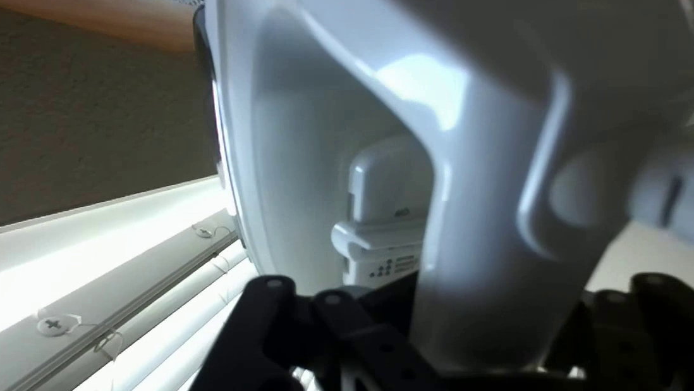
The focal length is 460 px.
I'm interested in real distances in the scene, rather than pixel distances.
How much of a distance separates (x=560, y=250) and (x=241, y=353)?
7.1 centimetres

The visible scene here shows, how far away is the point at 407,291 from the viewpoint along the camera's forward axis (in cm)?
12.6

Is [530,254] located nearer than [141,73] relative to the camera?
Yes

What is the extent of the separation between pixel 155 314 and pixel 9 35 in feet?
0.989

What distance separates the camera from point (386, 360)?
9.0 centimetres

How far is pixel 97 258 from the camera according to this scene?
49.2cm

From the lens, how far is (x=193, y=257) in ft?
1.916

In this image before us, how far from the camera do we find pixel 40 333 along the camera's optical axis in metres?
0.382

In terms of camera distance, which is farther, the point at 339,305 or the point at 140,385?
the point at 140,385

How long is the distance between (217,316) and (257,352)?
485 mm

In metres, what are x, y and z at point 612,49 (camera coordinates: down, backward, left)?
(-0.025, -0.079, -0.045)

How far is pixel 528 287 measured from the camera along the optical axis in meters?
0.103

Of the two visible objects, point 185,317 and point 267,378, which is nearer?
point 267,378

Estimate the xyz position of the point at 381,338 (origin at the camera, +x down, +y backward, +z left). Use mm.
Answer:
(30, -97, -7)

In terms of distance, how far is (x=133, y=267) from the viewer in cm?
50.9

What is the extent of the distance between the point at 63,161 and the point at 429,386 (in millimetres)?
364

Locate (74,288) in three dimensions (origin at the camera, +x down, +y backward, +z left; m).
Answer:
(0.088, -0.443, 0.258)

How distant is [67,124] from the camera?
0.347 metres

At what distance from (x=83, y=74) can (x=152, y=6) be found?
0.120m

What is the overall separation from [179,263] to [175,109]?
0.189 metres

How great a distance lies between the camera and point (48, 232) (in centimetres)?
45.0

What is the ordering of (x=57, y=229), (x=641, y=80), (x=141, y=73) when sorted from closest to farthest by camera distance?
(x=641, y=80) → (x=141, y=73) → (x=57, y=229)

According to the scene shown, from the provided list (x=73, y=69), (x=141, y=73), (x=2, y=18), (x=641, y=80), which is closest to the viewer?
(x=641, y=80)
